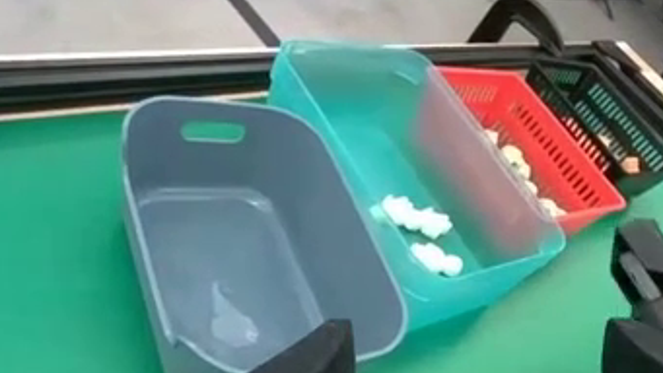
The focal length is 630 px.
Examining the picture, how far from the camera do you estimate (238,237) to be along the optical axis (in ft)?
1.164

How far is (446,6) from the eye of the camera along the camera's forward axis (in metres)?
2.936

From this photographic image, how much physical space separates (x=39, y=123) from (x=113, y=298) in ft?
0.370

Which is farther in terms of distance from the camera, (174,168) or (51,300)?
(174,168)

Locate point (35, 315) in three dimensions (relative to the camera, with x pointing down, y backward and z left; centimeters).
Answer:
(5.6, -28.4, 12.4)

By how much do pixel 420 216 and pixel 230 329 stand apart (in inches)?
6.33

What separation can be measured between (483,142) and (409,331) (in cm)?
14.3

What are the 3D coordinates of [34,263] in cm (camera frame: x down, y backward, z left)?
(3.5, -30.2, 13.2)

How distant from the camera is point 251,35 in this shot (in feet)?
6.902

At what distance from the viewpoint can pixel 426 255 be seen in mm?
393

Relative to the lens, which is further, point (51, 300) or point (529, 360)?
point (529, 360)

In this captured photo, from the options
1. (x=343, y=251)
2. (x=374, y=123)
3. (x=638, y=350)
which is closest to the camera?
(x=638, y=350)

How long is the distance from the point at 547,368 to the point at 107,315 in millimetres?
263

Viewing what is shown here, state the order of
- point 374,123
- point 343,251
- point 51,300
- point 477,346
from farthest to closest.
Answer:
point 374,123 → point 477,346 → point 343,251 → point 51,300

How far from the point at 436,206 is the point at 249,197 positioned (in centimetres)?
14.4

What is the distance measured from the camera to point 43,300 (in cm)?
29.0

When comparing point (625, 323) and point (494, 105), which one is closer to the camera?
point (625, 323)

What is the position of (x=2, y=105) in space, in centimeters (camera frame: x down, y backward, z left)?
(-4.0, -35.0, 16.4)

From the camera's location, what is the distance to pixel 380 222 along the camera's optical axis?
328 millimetres

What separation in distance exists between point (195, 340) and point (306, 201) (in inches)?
3.90

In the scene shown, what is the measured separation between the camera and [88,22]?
1817 millimetres

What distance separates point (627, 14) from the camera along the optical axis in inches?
165.40

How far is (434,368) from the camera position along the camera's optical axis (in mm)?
351
